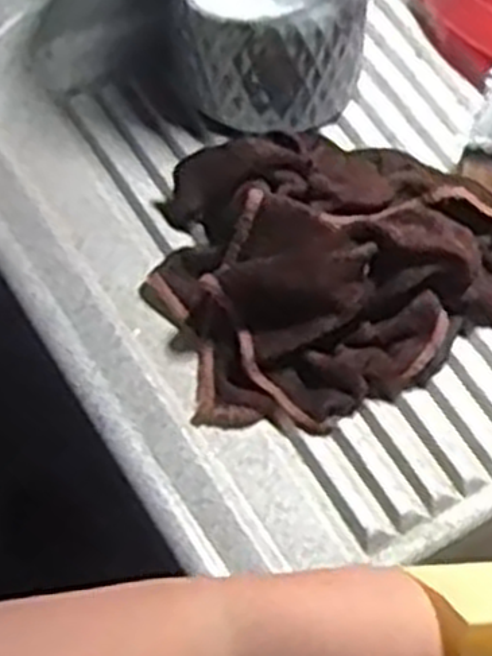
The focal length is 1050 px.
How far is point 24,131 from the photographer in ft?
1.901

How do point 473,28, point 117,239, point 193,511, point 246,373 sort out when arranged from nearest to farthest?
point 193,511 < point 246,373 < point 117,239 < point 473,28

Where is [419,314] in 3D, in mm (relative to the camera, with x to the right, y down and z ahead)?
(83, -6, 504)

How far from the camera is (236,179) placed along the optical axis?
1.750ft

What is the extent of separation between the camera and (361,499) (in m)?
0.478

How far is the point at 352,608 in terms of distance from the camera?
0.346 meters

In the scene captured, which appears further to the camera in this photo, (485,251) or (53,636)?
(485,251)

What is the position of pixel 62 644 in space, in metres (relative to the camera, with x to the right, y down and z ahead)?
(-0.052, 0.089, 0.294)

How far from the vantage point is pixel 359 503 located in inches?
18.73

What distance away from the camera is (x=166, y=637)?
1.028 feet

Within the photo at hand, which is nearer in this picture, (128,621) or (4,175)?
(128,621)

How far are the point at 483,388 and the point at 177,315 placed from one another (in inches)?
6.10

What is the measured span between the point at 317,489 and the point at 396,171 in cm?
17.3

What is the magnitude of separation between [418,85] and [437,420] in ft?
0.730

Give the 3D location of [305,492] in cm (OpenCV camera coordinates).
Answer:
(2.7, 7.5, 47.8)

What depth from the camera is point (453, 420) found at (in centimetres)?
50.5

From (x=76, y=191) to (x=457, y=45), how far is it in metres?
0.239

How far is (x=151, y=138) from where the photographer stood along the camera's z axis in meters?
0.578

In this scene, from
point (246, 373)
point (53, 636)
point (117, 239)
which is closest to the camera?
point (53, 636)

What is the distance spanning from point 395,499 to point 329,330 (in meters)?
0.086

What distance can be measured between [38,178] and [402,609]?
323 millimetres

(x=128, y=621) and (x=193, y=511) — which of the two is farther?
(x=193, y=511)

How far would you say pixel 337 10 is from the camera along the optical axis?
1.788 feet
